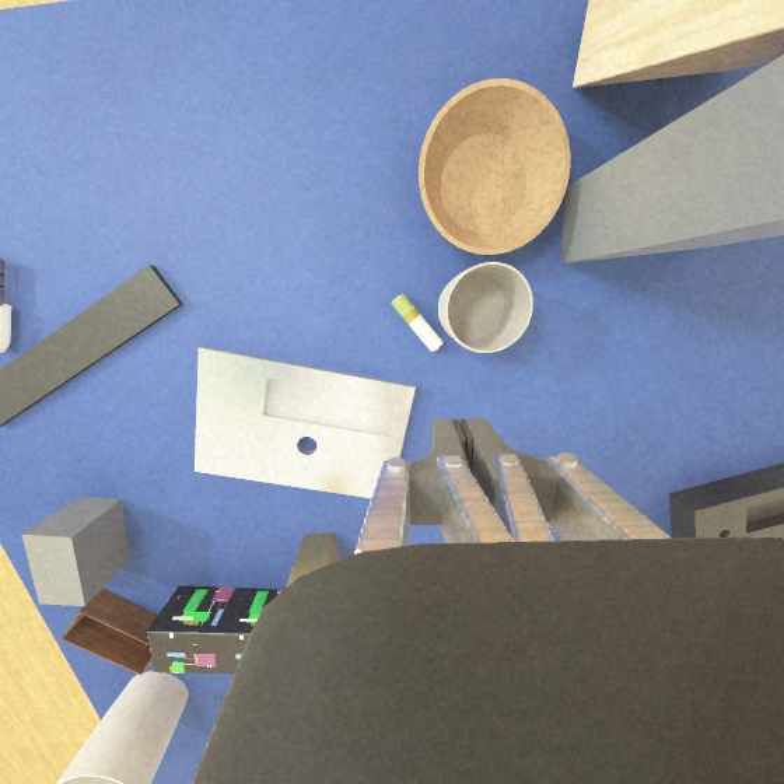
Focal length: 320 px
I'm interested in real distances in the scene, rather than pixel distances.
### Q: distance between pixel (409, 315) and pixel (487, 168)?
10.0 cm.

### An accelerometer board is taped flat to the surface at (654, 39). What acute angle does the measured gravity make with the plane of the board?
0°.

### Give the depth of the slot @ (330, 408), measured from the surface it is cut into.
0.5 cm.

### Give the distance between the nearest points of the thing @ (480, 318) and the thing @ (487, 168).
0.6 cm.

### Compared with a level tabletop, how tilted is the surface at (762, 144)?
90°.

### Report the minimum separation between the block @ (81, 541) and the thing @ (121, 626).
3.2 cm.

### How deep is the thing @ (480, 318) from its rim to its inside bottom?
3.6 cm.

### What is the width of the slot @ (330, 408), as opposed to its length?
2.8 cm.

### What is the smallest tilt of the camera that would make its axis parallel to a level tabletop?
74°.

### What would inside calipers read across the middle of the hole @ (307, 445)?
1.5 cm.

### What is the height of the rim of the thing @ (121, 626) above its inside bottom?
2.0 cm.

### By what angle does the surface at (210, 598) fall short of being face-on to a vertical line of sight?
90°.

